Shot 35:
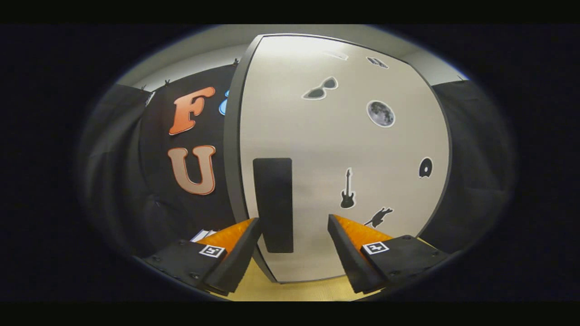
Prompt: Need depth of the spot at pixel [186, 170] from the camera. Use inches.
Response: Around 26.2 inches.

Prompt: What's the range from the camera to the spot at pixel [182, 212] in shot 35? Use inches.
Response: The depth is 26.5 inches.

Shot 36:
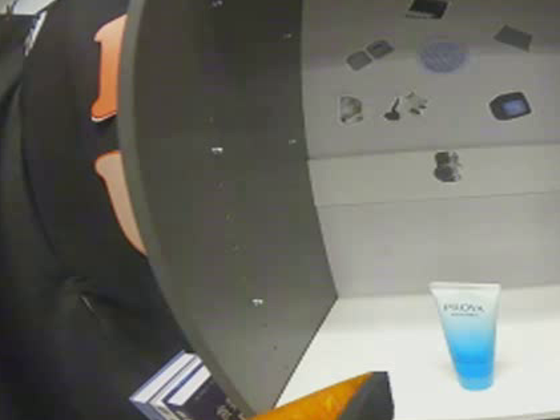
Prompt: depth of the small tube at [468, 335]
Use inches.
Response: Around 12.2 inches.

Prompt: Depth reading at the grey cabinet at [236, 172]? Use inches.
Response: 16.1 inches.

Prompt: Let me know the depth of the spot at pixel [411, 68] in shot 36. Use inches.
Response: 20.5 inches from the camera.

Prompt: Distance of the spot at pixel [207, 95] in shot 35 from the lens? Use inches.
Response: It's roughly 25.7 inches from the lens.

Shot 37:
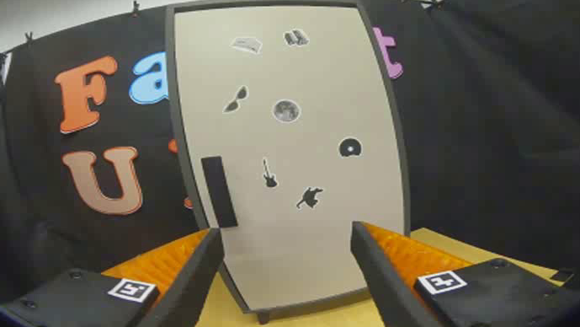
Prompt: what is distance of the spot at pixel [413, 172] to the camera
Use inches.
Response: I'd estimate 45.1 inches.

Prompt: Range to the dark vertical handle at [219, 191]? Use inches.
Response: Estimated at 18.2 inches.

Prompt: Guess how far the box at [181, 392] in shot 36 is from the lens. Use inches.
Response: Estimated at 21.3 inches.

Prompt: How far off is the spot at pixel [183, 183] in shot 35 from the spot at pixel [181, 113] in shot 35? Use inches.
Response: Approximately 18.7 inches.

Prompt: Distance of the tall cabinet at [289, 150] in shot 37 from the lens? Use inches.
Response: About 19.1 inches.

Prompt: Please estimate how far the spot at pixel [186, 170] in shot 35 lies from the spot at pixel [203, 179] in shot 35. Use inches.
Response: Roughly 4.8 inches.

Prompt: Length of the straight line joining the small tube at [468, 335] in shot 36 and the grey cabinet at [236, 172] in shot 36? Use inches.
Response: The distance is about 10.4 inches.

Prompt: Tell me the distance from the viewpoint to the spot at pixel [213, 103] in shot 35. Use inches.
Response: Somewhere near 26.0 inches.

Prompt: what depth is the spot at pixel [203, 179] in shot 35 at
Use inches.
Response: About 26.7 inches from the camera.

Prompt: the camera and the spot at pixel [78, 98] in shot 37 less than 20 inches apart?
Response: No

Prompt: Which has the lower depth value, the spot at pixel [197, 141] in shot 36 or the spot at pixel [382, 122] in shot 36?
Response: The nearer one is the spot at pixel [197, 141] in shot 36.

